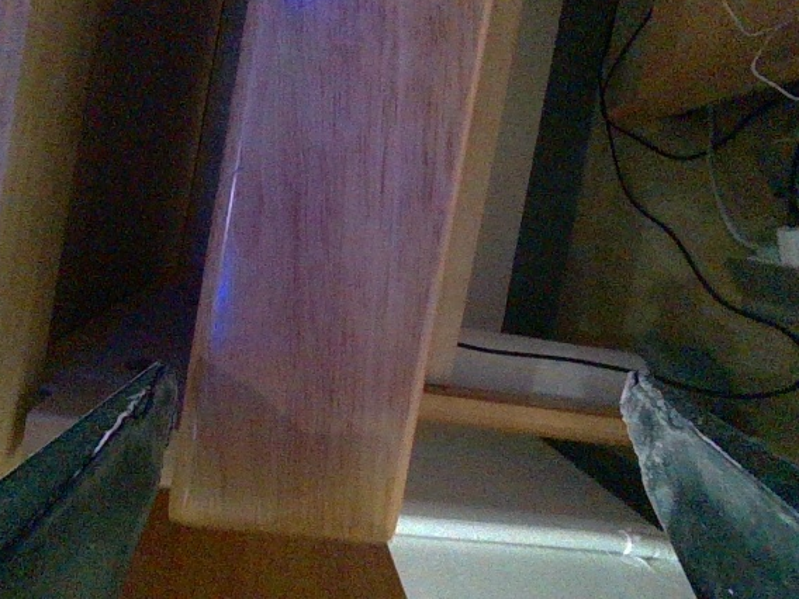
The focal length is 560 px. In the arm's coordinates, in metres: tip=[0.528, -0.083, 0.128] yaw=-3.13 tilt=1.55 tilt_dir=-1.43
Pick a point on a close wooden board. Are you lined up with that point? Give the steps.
Close wooden board: pixel (369, 16)
Going straight down, the gripper lands at: (397, 387)
Gap right in the image: about 0.051 m, ignoring height (the point only appears left of the landing spot because of the viewpoint)
Gap up in the image: about 0.040 m
Image right, in the arm's axes = (cos(yaw), sin(yaw)) = (cos(-3.13), sin(-3.13)) = (-1.000, -0.012)
Image up, in the arm's axes = (-sin(yaw), cos(yaw)) = (0.012, -1.000)
Move = gap right * image right + gap up * image up = 0.051 * (-1.000, -0.012) + 0.040 * (0.012, -1.000) = (-0.051, -0.041) m
Goal = tip + move = (0.528, -0.083) + (-0.051, -0.041) = (0.477, -0.124) m
Length of the move = sqrt((-0.051)^2 + (-0.041)^2) = 0.065 m
Lined up (within 0.02 m)? 0.065 >= 0.02, so no
